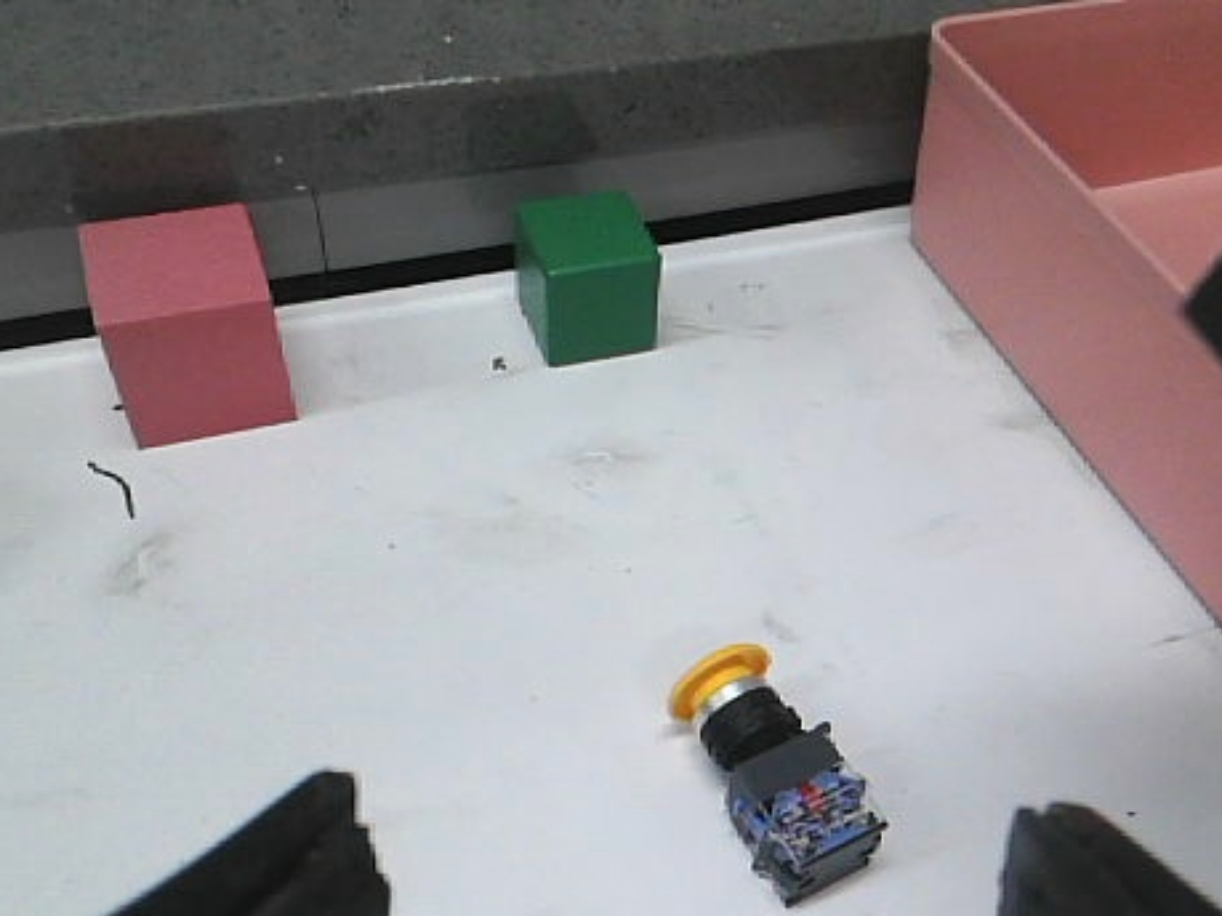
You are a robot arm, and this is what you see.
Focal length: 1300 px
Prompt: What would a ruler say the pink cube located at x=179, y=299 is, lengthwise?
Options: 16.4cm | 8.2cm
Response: 8.2cm

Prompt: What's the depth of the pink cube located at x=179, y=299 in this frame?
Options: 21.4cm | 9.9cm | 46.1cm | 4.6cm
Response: 46.1cm

